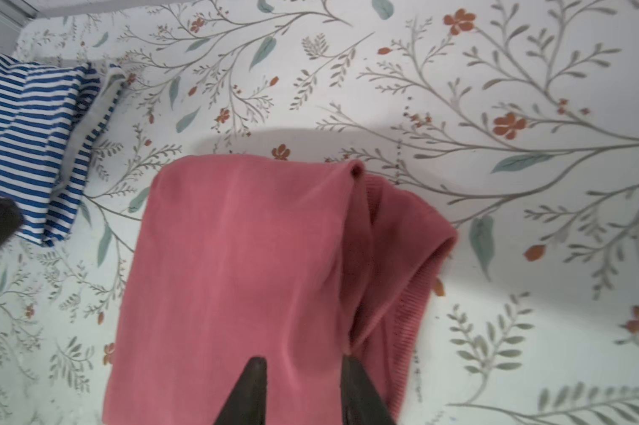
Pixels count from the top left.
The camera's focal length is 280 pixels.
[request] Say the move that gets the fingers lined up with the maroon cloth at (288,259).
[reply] 0.8 cm to the left / 0.5 cm up.
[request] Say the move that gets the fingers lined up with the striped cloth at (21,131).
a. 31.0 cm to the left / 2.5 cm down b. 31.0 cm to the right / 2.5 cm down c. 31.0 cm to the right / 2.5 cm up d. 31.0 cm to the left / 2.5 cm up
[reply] d
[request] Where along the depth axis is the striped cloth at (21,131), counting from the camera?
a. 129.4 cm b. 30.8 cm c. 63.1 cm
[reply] b
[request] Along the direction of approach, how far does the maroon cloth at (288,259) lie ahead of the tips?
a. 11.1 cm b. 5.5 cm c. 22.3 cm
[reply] b
